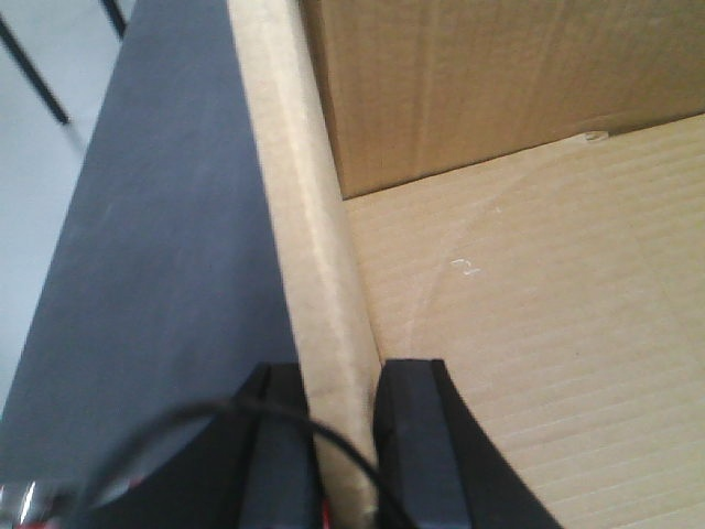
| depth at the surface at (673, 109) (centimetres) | 32.0 |
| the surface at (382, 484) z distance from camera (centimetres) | 7.8 |
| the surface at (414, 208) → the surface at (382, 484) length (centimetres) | 24.3 |
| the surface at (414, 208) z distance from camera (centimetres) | 31.3 |
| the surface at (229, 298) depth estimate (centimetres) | 52.4 |
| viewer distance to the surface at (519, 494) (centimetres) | 7.2 |
